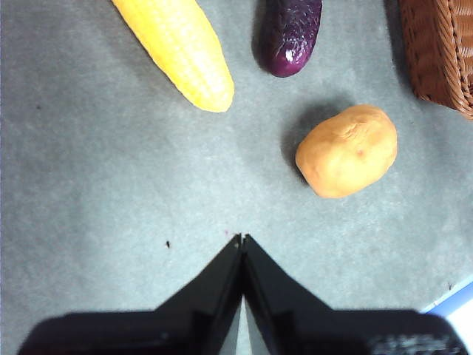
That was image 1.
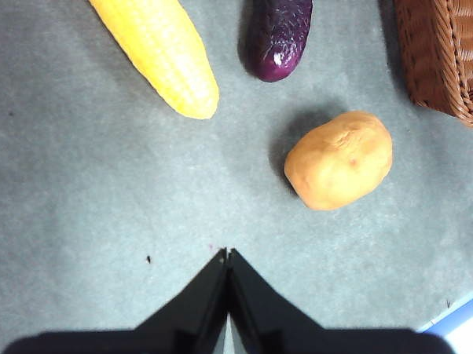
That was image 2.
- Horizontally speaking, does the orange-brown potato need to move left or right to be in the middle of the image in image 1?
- Left
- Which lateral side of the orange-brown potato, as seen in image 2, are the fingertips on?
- Left
